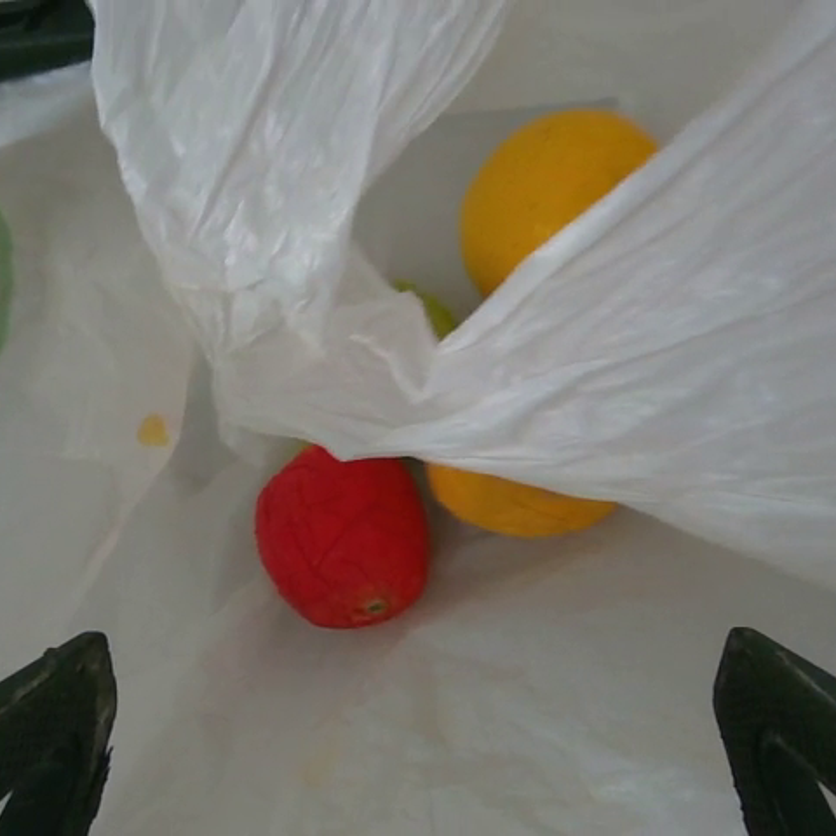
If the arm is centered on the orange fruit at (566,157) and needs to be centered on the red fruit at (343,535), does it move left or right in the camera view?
left
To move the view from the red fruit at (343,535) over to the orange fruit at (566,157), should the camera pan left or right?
right
